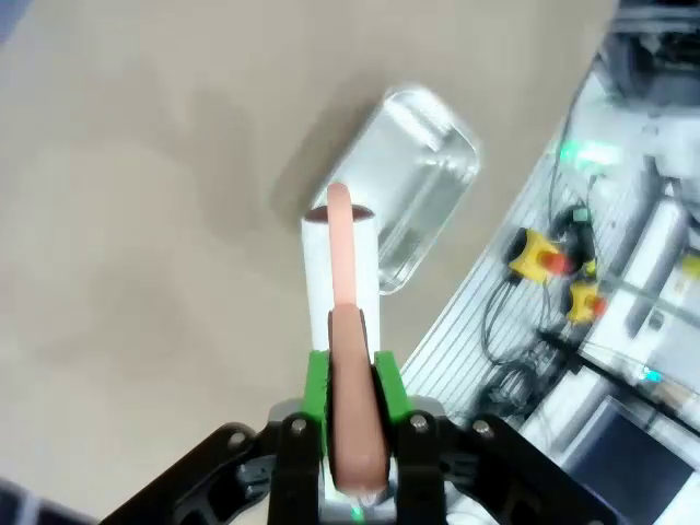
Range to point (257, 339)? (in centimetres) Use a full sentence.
Relative to the camera, point (257, 339) sits at a depth of 42.2 cm.
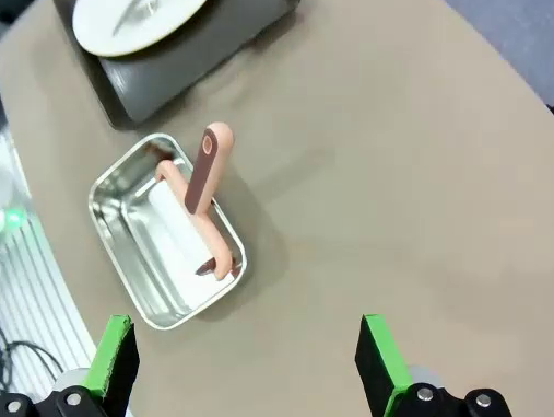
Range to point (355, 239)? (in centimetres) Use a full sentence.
Relative to the camera, point (355, 239) sits at a depth of 39.0 cm.
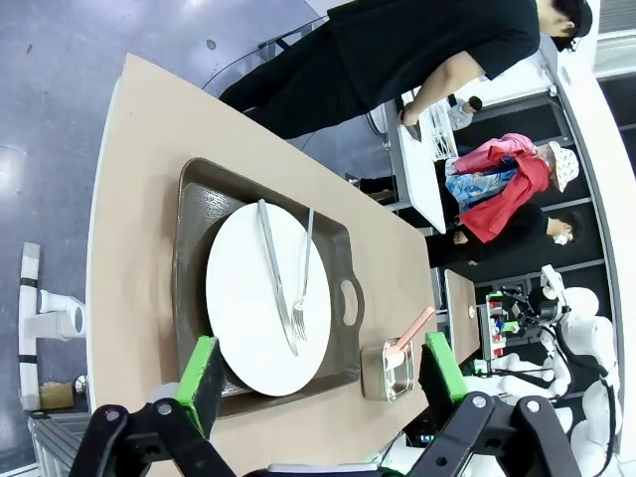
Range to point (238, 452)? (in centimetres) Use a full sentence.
Relative to the camera, point (238, 452) sits at a depth of 37.9 cm.
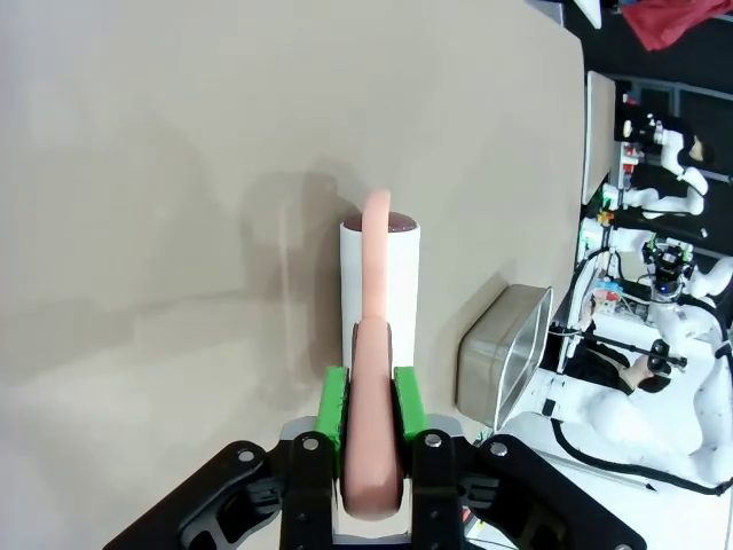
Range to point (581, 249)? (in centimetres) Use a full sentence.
Relative to the camera, point (581, 249) sits at a depth of 177.0 cm.
